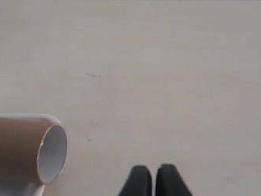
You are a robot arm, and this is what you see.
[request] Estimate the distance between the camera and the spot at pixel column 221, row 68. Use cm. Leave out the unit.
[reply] 47.9
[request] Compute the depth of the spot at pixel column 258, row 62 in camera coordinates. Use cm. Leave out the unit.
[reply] 48.3
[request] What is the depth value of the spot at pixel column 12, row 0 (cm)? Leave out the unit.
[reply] 68.6
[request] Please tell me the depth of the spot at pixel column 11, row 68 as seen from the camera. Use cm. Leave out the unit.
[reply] 50.5
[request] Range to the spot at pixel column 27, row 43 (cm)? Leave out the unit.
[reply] 55.8
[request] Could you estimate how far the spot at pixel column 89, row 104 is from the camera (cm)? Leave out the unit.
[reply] 43.6
